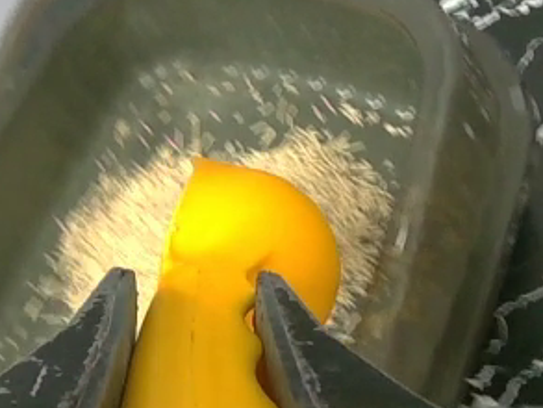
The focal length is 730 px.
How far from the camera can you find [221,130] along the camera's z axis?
404 mm

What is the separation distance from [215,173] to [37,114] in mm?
214

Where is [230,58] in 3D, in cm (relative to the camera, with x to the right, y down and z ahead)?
(-2.4, -8.3, 41.2)

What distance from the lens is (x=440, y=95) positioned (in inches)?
9.83

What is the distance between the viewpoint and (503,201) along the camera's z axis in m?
0.273

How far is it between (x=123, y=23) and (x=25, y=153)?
0.091 metres

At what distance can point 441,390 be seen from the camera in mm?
251

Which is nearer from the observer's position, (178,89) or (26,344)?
(26,344)

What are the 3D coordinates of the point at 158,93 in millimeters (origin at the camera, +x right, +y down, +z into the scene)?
(-68, -66, 429)

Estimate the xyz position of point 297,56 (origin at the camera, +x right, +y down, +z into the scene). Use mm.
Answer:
(13, -79, 389)

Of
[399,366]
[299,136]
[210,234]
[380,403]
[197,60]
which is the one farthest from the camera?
[197,60]

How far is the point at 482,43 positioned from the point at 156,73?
0.200m

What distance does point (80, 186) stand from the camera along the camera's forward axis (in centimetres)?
41.5

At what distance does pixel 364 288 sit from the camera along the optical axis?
1.127ft

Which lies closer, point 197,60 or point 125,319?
point 125,319

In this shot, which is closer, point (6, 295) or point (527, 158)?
point (527, 158)

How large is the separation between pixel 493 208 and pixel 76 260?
0.231 meters

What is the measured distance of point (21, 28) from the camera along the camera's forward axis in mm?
340

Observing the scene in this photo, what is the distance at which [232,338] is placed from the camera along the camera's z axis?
0.412ft

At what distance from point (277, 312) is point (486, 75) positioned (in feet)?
0.623

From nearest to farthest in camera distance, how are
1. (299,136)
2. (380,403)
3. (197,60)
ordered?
(380,403) < (299,136) < (197,60)

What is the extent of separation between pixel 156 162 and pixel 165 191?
0.85 inches

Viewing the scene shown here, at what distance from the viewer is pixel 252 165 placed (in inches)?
15.24
